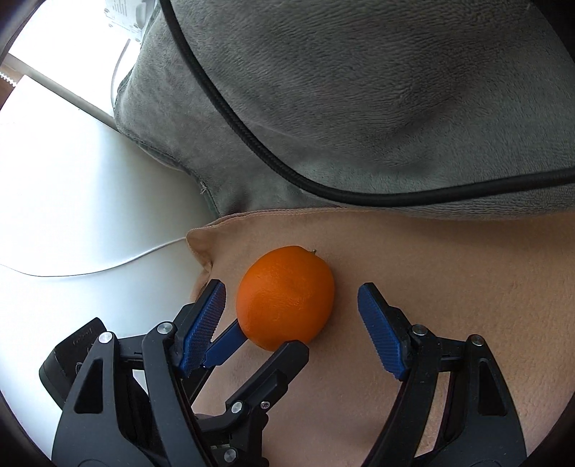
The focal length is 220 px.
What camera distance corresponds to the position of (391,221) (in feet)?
0.449

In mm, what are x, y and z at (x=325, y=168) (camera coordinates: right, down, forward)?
(23, -38, 138)

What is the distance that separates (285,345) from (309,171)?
111 mm

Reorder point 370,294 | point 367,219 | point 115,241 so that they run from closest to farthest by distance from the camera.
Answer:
point 370,294, point 367,219, point 115,241

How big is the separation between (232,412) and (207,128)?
0.549 feet

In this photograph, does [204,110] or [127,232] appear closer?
[204,110]

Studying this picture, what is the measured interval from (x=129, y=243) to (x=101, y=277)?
52 mm

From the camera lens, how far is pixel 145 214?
20.8 centimetres

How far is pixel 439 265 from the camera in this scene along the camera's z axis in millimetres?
107

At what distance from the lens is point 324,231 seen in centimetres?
17.1

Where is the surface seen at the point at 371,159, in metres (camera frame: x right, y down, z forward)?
(0.041, -0.034, 0.102)

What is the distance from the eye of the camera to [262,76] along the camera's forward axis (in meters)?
0.068

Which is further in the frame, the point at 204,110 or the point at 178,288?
the point at 178,288

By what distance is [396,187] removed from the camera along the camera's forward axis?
107 millimetres

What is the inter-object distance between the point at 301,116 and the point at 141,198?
20.5 centimetres

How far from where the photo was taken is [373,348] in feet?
0.376

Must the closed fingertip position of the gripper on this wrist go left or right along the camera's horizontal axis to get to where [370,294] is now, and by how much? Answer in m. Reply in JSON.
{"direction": "right", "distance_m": 0.037}

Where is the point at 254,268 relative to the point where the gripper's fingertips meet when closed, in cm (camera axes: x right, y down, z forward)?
(-2.3, -1.0, 0.9)

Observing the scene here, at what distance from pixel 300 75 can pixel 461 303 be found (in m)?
0.133

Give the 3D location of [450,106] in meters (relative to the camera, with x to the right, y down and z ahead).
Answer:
(0.055, -0.041, 0.052)

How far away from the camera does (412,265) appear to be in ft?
0.389

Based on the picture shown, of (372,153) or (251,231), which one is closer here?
(372,153)

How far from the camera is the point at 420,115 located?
63 millimetres

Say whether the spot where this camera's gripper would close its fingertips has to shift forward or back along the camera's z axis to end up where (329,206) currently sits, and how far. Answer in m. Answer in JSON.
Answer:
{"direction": "forward", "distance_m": 0.038}

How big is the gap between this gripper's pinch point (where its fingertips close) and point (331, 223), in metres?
0.064

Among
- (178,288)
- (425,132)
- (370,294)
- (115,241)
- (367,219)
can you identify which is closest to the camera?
(425,132)

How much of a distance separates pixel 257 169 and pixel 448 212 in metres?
0.141
